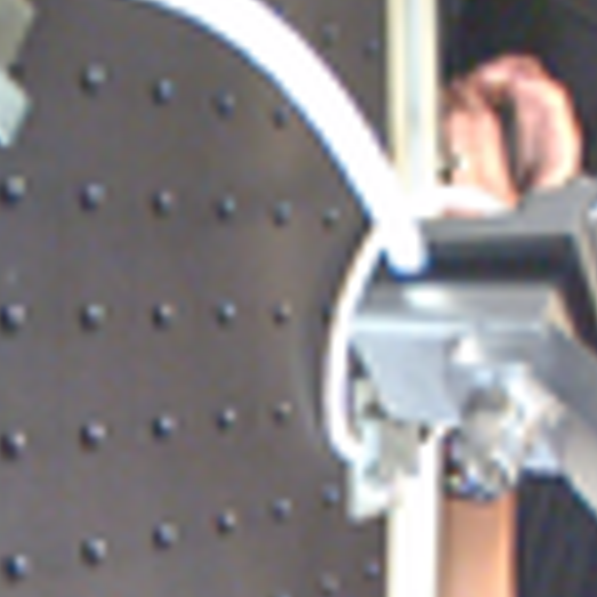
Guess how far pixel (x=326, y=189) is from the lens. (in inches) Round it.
12 inches

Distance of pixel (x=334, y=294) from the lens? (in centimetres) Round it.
30 centimetres

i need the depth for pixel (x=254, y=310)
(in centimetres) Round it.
27 centimetres

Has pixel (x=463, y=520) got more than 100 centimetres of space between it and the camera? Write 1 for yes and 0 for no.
0

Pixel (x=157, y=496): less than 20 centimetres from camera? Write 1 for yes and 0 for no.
0

